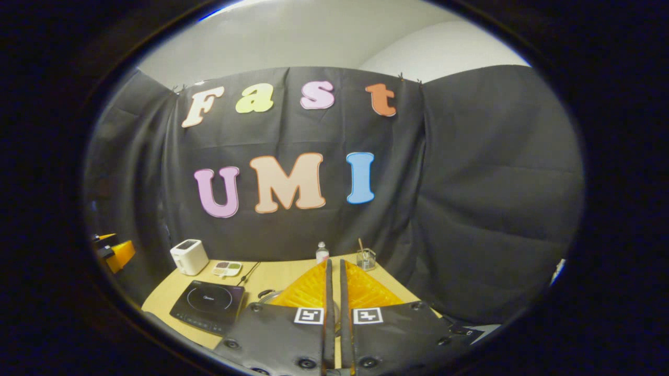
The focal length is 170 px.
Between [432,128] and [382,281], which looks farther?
[432,128]

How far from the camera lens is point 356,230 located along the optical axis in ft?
3.19

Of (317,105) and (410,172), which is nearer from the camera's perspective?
(317,105)

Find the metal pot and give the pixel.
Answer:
(272, 295)

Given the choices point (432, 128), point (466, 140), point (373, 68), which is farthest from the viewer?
point (373, 68)

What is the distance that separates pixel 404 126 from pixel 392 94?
0.871 ft

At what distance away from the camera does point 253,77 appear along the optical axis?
0.70 m

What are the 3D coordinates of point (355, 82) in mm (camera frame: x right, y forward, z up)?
(128, 838, 789)

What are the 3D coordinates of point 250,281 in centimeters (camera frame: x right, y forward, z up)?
(-40.7, 62.6, -48.4)

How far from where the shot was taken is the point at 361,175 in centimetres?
91.5

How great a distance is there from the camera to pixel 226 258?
79.9cm

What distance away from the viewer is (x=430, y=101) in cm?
82.4

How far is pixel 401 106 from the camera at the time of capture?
35.22 inches

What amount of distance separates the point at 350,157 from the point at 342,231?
481 mm

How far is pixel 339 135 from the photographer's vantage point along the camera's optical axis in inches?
33.82

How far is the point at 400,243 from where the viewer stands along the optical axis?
3.544ft

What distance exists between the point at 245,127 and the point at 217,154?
225mm

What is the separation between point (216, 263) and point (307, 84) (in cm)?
131.6
